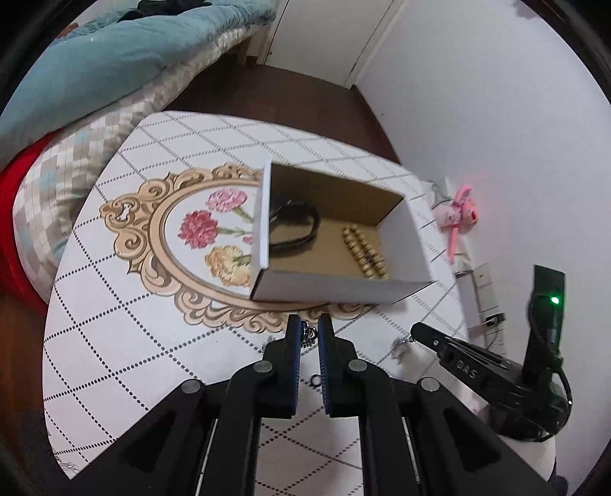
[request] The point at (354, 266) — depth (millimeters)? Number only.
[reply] 280
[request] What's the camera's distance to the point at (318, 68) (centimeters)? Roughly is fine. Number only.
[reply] 163
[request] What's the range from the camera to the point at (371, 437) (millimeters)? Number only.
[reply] 43
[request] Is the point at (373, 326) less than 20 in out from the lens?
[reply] yes
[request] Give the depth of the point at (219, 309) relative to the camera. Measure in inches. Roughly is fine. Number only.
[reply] 8
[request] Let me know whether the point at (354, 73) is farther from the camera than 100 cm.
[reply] yes
